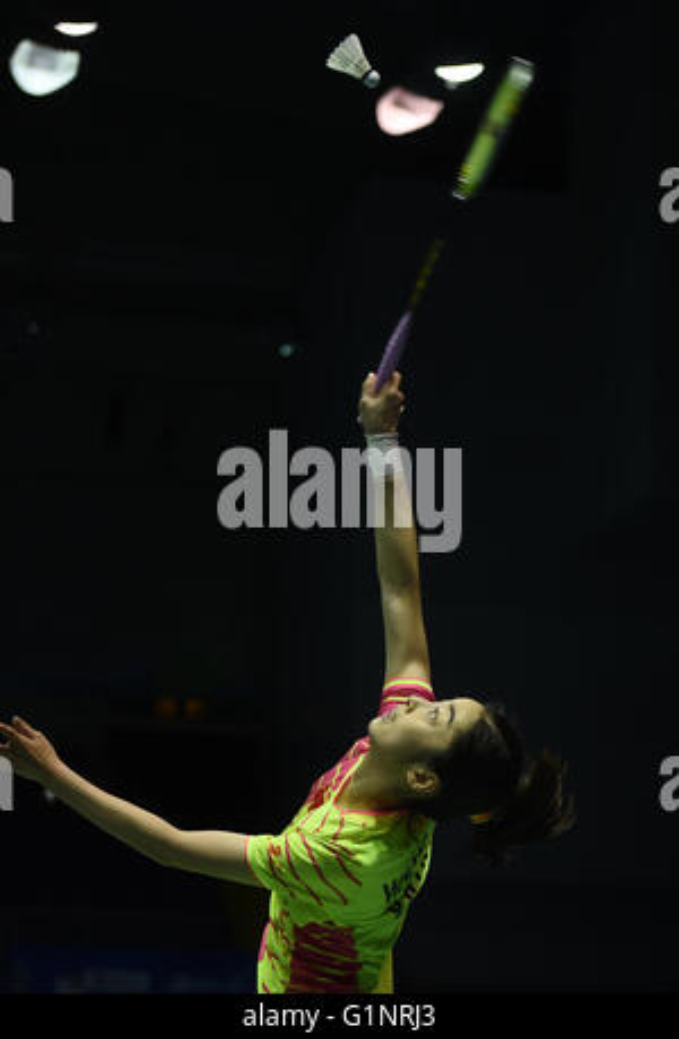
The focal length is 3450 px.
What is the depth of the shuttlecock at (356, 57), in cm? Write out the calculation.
Endpoints: (327, 57), (380, 80)
Physical size ~ 20.1 cm
Size in pixels = sqrt((380 - 327)**2 + (80 - 57)**2) = 58 px
Distance from the camera = focal length * physical size / size in pixels = 3450 * 20.1 / 58 = 1195.6 cm
